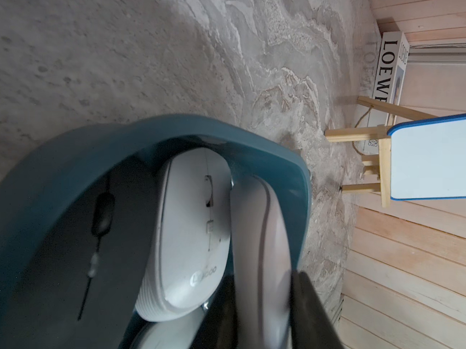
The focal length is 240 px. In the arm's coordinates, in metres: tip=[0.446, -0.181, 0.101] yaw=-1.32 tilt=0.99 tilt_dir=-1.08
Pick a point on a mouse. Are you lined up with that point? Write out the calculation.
Mouse: at (190, 251)
Spot straight below the gripper: (174, 232)
Error right in the picture ≈ 0.006 m
Error up in the picture ≈ -0.014 m
Picture right, in the arm's axes = (cos(yaw), sin(yaw)) = (cos(-1.32), sin(-1.32)) = (0.248, -0.969)
Picture up, in the arm's axes = (-sin(yaw), cos(yaw)) = (0.969, 0.248)
Move = error right * picture right + error up * picture up = 0.006 * (0.248, -0.969) + (-0.014) * (0.969, 0.248) = (-0.012, -0.009) m
New position = tip + move = (0.446, -0.181) + (-0.012, -0.009) = (0.434, -0.190) m
Distance to move = sqrt((-0.012)^2 + (-0.009)^2) = 0.015 m
Lined up (within 0.02 m)? 0.015 < 0.02, so yes
